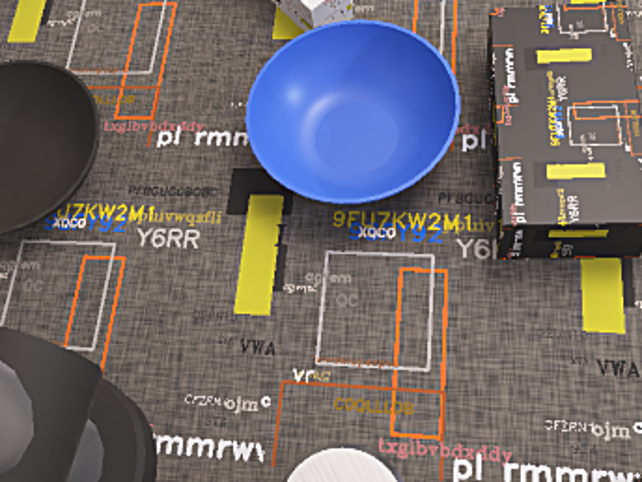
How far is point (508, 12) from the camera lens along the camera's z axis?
25.41 inches

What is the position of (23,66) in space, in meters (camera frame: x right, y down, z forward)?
(-0.245, -0.143, 0.710)

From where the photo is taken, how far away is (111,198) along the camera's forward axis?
69.2cm

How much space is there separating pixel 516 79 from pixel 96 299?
13.64 inches

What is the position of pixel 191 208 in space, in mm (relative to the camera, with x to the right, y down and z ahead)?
(-101, -25, 679)

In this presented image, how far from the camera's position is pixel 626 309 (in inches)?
23.80

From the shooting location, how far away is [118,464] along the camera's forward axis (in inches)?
22.42

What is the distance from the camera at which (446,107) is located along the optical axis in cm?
64.7

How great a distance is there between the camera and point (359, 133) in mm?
682

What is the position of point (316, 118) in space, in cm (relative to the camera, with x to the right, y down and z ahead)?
(-0.4, -9.7, 69.2)

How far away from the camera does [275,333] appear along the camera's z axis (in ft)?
2.064

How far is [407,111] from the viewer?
682mm

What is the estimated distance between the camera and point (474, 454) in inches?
22.78
